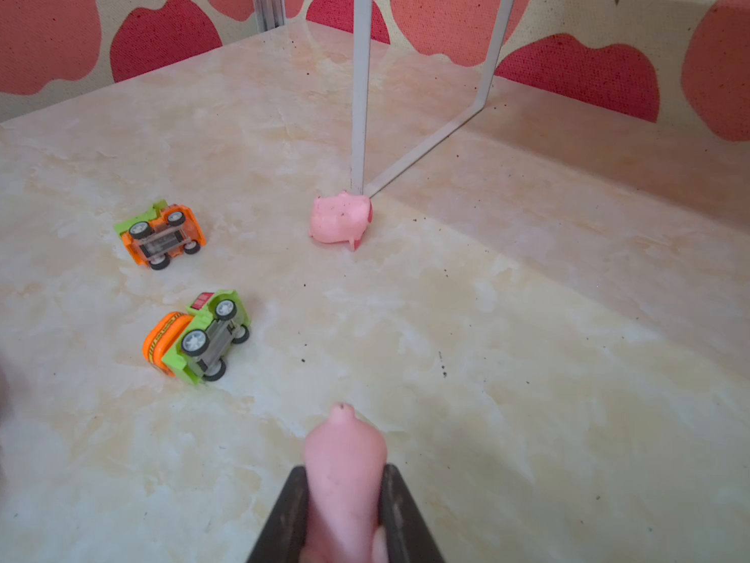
(1) What would you say the width of the small pink plastic pig located at <339, 213> is? Tell me briefly.
Solution: About 3.9 centimeters, judging by the image.
(2) i need the depth for the small pink plastic pig located at <339, 213>
Tell me briefly.
Solution: 22.4 centimeters or so.
